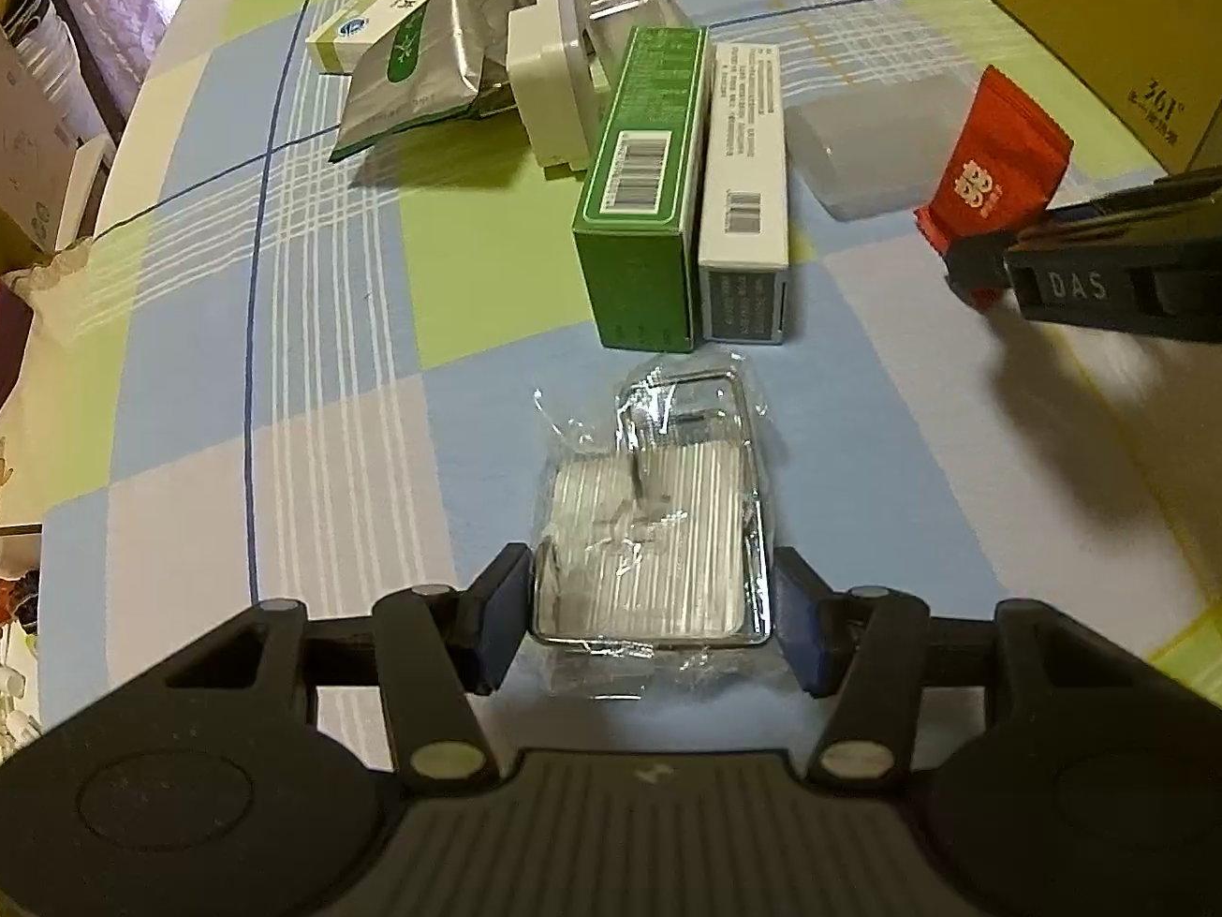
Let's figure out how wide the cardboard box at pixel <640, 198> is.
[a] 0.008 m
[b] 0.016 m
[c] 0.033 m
c
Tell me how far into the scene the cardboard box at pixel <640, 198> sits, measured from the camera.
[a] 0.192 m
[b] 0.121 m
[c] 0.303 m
a
